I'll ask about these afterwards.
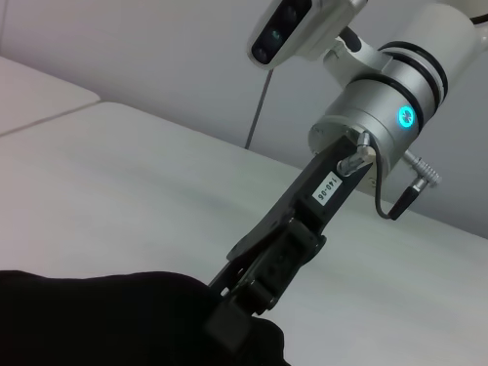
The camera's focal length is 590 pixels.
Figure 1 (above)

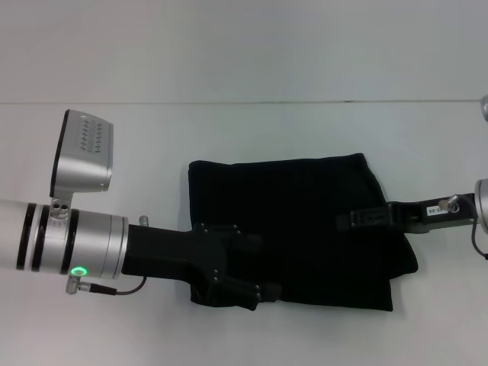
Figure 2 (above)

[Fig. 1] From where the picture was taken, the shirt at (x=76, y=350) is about 342 mm away.
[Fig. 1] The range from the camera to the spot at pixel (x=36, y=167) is 574 mm.
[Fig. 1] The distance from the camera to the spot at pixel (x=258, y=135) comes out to 836 mm.
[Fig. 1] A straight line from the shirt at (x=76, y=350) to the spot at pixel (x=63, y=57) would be 606 mm long.
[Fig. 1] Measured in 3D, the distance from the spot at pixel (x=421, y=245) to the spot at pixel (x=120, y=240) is 363 mm.
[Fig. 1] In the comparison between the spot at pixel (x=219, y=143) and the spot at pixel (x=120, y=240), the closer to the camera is the spot at pixel (x=120, y=240).
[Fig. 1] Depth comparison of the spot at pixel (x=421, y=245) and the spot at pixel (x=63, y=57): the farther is the spot at pixel (x=63, y=57).
